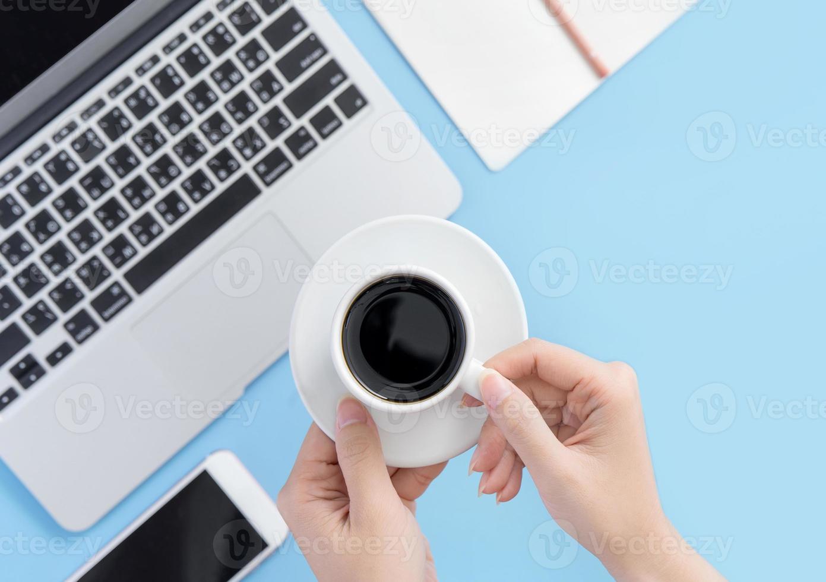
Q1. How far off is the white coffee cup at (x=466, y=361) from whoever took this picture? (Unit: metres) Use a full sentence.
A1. The white coffee cup at (x=466, y=361) lies at roughly 0.376 m from the camera.

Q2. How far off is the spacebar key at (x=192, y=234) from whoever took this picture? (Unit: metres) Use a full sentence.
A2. The spacebar key at (x=192, y=234) lies at roughly 0.477 m from the camera.

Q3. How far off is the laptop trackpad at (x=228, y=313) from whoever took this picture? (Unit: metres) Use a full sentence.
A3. The laptop trackpad at (x=228, y=313) lies at roughly 0.484 m from the camera.

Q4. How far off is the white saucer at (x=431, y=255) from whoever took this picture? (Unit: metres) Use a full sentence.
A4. The white saucer at (x=431, y=255) lies at roughly 0.419 m from the camera.

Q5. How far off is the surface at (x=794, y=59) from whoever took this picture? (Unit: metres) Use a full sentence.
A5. The surface at (x=794, y=59) lies at roughly 0.555 m from the camera.

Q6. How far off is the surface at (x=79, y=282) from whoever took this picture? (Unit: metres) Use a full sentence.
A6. The surface at (x=79, y=282) lies at roughly 0.468 m from the camera.

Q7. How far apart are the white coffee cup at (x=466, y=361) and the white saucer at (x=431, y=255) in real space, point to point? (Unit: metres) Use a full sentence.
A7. The Euclidean distance from the white coffee cup at (x=466, y=361) to the white saucer at (x=431, y=255) measures 0.069 m.

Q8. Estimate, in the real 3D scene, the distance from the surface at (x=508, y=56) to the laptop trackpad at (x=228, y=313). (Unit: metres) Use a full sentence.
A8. The real-world distance between the surface at (x=508, y=56) and the laptop trackpad at (x=228, y=313) is approximately 0.236 m.

